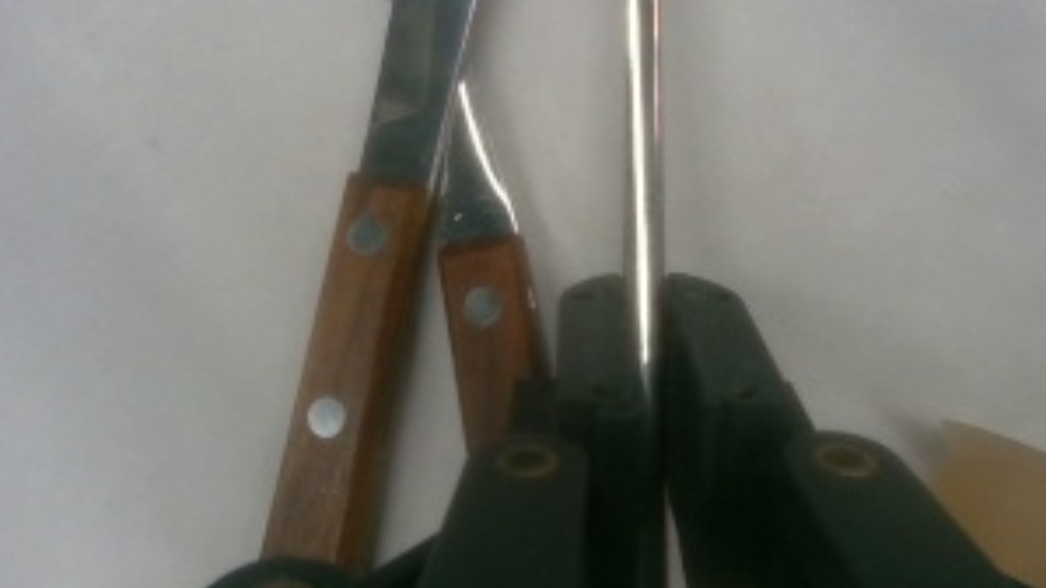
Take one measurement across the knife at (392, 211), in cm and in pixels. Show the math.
Physical size ≈ 1.3 cm
Endpoints: (345, 202), (428, 218)
Apparent size = sqrt((428 - 345)^2 + (218 - 202)^2) = 85 px
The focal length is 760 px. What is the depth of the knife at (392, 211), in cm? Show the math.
Distance from the camera = focal length * physical size / apparent size = 760 * 1.3 / 85 = 11.6 cm
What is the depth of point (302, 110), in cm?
13.1
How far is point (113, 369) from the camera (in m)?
0.131
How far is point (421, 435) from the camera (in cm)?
12.0
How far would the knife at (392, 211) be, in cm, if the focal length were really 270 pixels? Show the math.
Distance from the camera = focal length * physical size / apparent size = 270 * 1.3 / 85 = 4.1 cm
